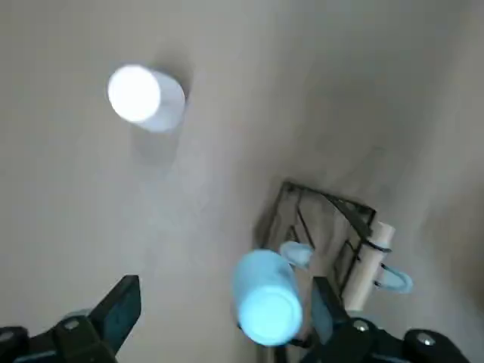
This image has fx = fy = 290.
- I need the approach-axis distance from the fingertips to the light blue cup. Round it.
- 3 cm
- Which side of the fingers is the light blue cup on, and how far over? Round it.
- 2 cm right
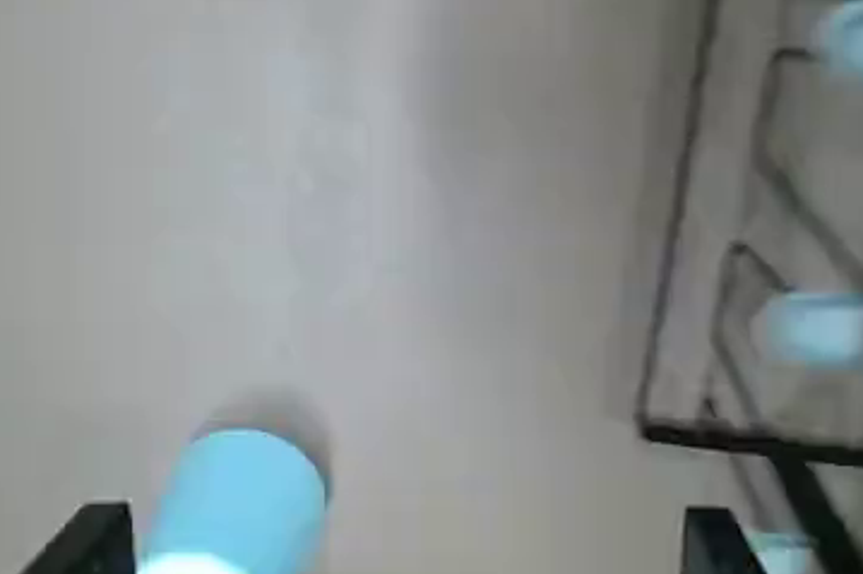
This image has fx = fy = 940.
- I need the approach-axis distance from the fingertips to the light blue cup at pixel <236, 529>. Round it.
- 20 cm
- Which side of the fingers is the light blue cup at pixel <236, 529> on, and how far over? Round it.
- 8 cm left
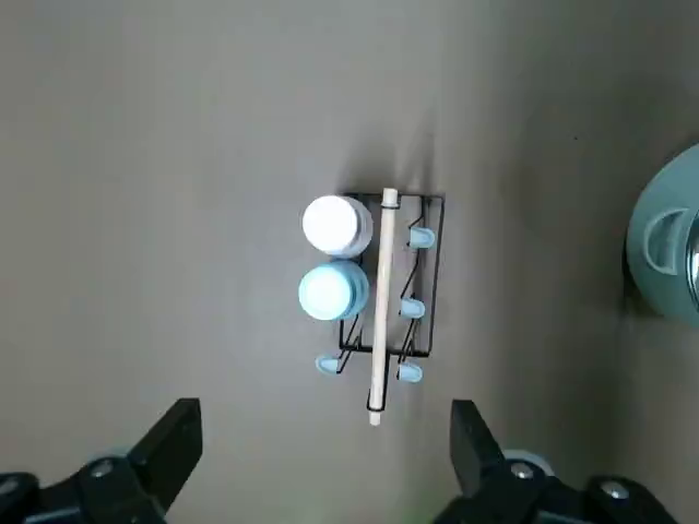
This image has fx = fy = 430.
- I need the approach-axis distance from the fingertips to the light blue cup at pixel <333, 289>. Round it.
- 28 cm
